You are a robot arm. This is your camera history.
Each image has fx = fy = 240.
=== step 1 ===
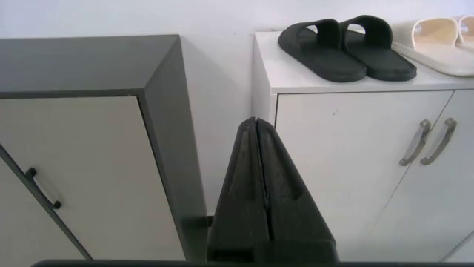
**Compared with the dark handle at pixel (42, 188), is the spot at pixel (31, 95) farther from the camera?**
No

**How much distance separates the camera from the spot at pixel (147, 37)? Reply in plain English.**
About 45.4 cm from the camera.

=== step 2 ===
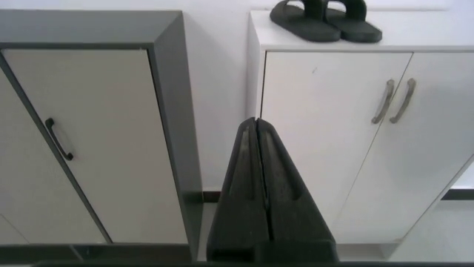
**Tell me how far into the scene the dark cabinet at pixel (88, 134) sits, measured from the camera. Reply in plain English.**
I'd estimate 42.5 cm.

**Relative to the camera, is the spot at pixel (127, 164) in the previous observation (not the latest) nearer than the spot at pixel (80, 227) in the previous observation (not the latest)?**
Yes

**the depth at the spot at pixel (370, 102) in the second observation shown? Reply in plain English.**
I'd say 38.6 cm.

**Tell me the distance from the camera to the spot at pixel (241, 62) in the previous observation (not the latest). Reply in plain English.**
50.5 cm or so.

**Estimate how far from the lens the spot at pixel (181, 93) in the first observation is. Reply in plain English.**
Roughly 47.8 cm.

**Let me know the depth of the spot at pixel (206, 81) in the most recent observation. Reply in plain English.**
62.0 cm from the camera.

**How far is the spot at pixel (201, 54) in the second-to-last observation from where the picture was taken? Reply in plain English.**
It's 49.6 cm away.

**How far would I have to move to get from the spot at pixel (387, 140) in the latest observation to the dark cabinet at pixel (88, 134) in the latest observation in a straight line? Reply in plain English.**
Close to 53.6 cm.

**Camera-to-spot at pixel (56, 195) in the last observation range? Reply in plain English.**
About 52.0 cm.

